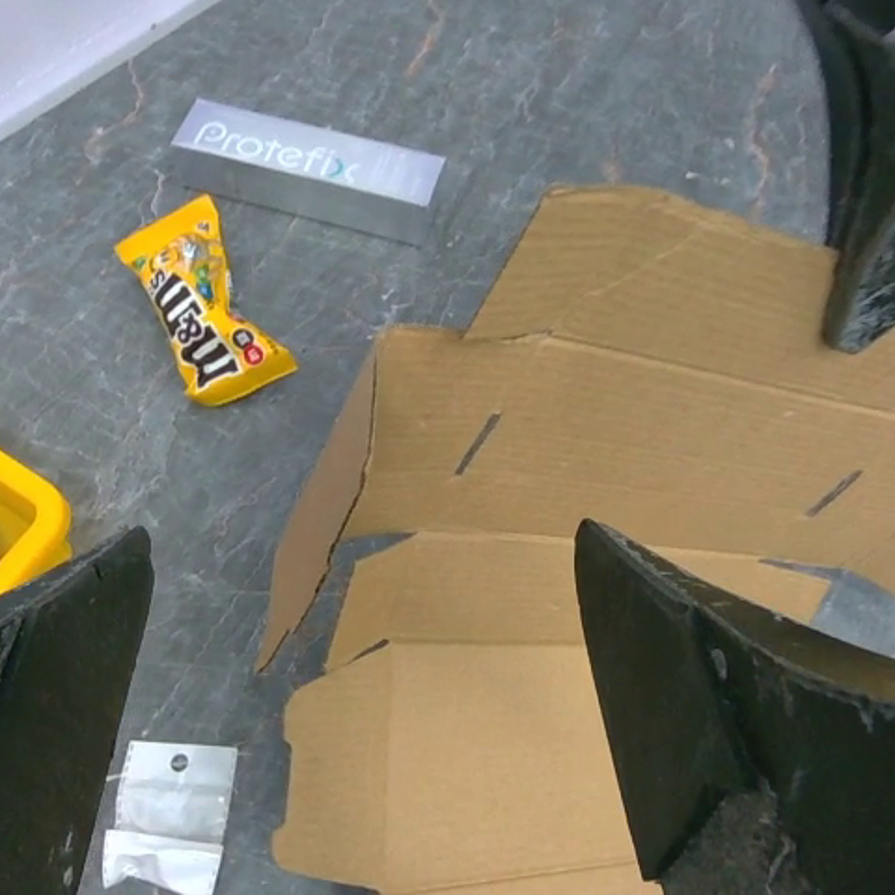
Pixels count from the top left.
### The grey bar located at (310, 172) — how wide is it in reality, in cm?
Looks like 5.6 centimeters.

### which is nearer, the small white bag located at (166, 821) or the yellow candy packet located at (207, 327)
The small white bag is the nearer one.

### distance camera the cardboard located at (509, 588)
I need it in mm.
Around 275 millimeters.

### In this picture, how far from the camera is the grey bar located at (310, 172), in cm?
Somewhere near 44.9 centimeters.

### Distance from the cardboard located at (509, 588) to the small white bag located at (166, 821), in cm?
approx 19.2 centimeters

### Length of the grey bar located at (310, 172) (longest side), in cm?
Around 17.0 centimeters long.

